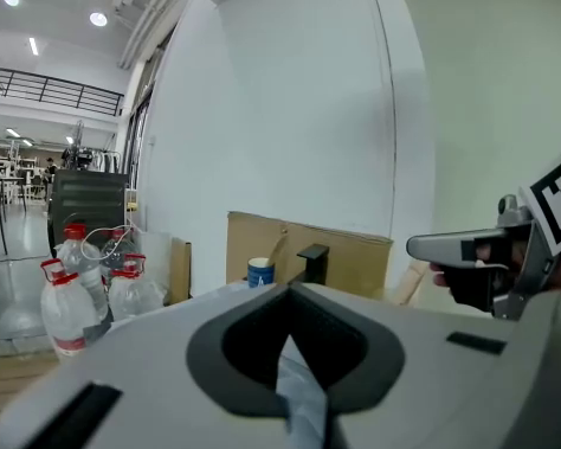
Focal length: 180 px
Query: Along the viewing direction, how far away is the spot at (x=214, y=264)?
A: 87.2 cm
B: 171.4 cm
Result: A
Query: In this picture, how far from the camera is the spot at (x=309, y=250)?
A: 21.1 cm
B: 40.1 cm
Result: B
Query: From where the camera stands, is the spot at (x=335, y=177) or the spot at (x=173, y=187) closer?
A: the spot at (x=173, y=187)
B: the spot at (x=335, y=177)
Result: B
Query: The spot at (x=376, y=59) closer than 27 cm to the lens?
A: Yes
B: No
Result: B
